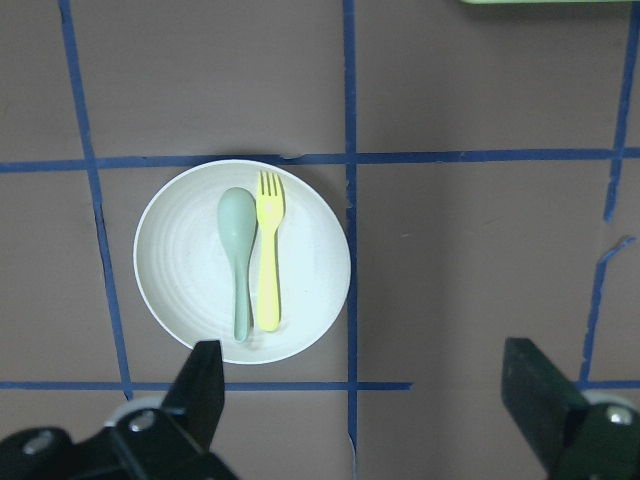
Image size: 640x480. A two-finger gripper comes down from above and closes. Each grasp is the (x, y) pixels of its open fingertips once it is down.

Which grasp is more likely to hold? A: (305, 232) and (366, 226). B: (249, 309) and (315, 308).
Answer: A

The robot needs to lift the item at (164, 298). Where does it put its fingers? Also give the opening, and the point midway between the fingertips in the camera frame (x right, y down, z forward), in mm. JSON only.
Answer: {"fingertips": [[216, 264], [292, 249]], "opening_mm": 75, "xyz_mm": [-71, 18, 447]}

